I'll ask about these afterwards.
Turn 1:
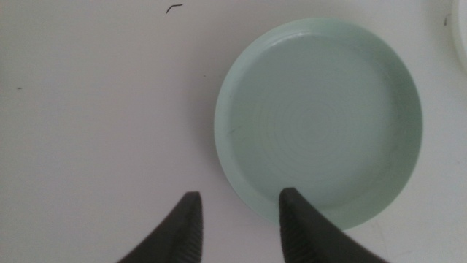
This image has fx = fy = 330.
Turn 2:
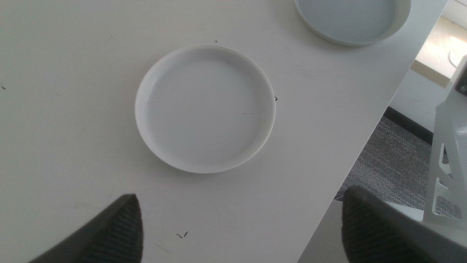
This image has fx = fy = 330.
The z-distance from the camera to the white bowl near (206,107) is 430 mm.
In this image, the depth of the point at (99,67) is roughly 468 mm.
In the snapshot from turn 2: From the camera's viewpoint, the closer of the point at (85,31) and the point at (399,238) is the point at (399,238).
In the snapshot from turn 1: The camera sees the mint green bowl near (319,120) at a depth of 306 mm.
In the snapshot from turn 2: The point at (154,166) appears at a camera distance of 412 mm.
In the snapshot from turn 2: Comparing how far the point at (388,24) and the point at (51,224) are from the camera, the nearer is the point at (51,224).
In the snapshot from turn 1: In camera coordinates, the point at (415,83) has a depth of 296 mm.
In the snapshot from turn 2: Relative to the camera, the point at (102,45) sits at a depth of 481 mm.
